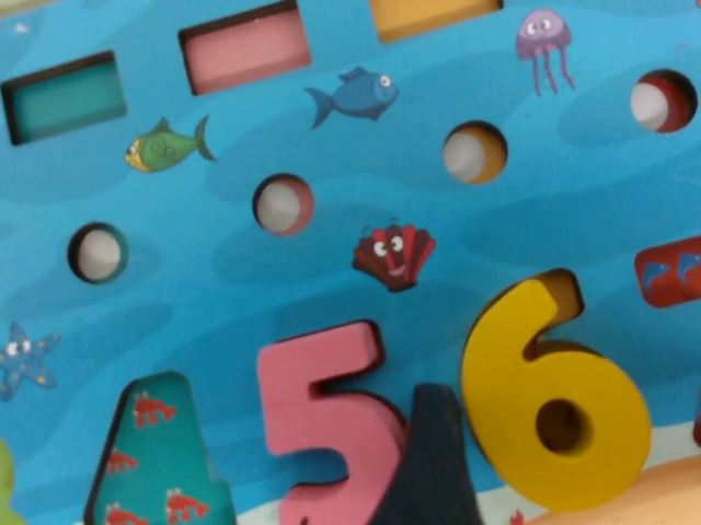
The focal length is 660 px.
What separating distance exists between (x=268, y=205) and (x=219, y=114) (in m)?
0.021

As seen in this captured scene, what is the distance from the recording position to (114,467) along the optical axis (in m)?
0.138

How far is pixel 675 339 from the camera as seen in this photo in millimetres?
127

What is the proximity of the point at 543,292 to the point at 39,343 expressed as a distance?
0.100 meters

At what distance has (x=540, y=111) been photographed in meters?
0.131

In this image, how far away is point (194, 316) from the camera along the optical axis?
13.4 cm

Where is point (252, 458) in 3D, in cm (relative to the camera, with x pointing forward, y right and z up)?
(13.2, -2.0, -3.8)

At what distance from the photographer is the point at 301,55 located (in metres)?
0.137

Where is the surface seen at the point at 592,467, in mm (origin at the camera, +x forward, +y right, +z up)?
(120, 43, -36)

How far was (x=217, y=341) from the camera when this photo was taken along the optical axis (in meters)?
0.133

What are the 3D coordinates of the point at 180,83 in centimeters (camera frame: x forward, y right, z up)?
(13.6, -3.5, 3.8)

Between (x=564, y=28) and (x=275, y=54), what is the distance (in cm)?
5.8

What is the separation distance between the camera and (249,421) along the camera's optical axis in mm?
132

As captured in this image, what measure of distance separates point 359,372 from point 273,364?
0.017 m

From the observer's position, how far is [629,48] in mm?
130

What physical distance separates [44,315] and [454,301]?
0.082 metres

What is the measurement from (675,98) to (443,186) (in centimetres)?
4.8

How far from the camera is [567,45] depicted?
0.131 meters
